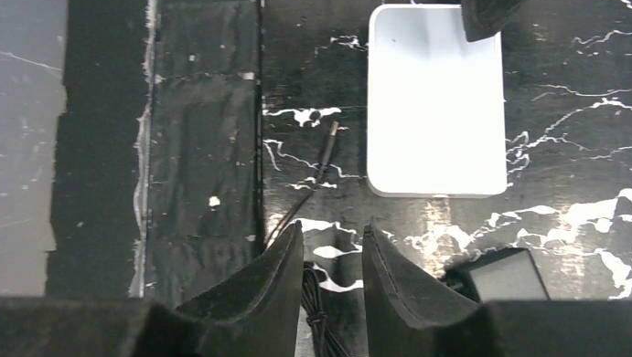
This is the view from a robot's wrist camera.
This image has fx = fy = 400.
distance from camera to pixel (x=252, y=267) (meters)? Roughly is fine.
about 0.10 meters
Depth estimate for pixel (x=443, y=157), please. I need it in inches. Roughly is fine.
about 8 inches
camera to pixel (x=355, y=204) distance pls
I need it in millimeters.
about 221 millimeters
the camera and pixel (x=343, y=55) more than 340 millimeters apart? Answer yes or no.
no
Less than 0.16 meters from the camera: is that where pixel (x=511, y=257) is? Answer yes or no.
no
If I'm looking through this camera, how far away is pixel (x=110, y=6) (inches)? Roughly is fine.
about 10 inches
